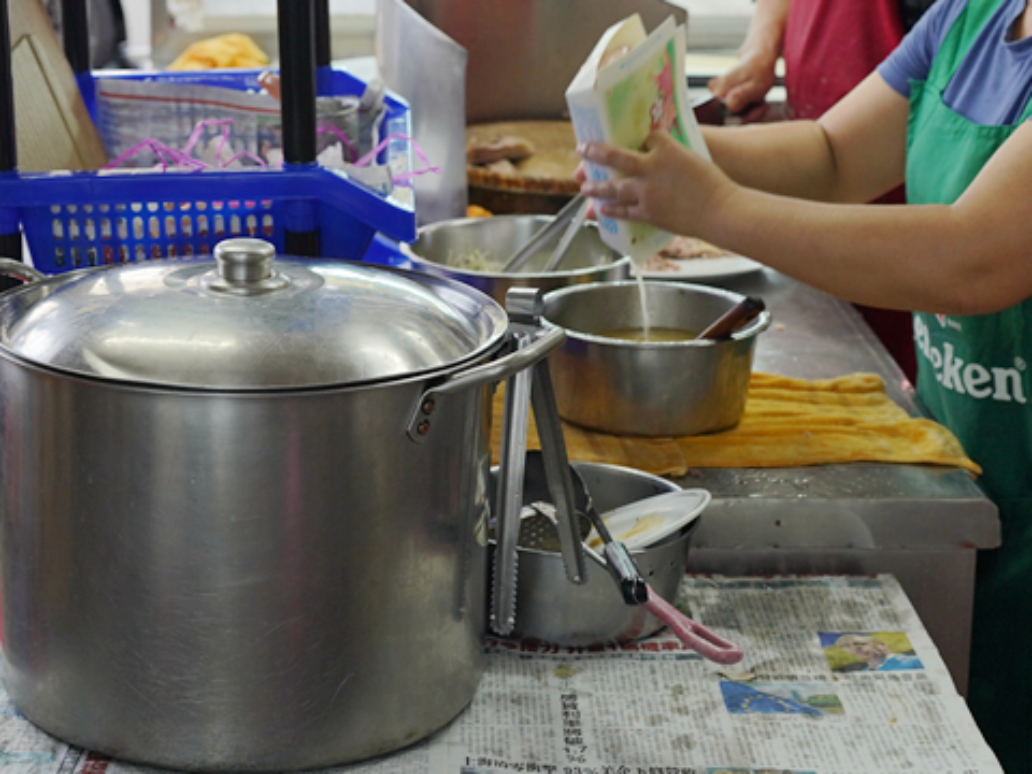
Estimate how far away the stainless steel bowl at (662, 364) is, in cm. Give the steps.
Edges: (540, 314), (770, 314)
True size ≈ 24.9 cm
Apparent size = 770 − 540 = 230 px
Focal length ≈ 1680 px
Distance from the camera = focal length × true size ÷ apparent size = 1680 × 24.9 ÷ 230 = 181.9 cm
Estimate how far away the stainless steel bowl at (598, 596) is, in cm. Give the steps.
Edges: (606, 463), (606, 645)
True size ≈ 15.9 cm
Apparent size = 645 − 463 = 182 px
Distance from the camera = focal length × true size ÷ apparent size = 1680 × 15.9 ÷ 182 = 146.8 cm
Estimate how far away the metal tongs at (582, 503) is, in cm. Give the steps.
Edges: (545, 353), (542, 642)
True size ≈ 24.5 cm
Apparent size = √((545 − 542)² + (642 − 353)²) = 289 px
Distance from the camera = focal length × true size ÷ apparent size = 1680 × 24.5 ÷ 289 = 142.4 cm
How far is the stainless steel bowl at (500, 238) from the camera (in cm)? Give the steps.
Edges: (413, 266), (611, 249)
True size ≈ 27.0 cm
Apparent size = √((611 − 413)² + (266 − 249)²) = 199 px
Distance from the camera = focal length × true size ÷ apparent size = 1680 × 27.0 ÷ 199 = 227.9 cm
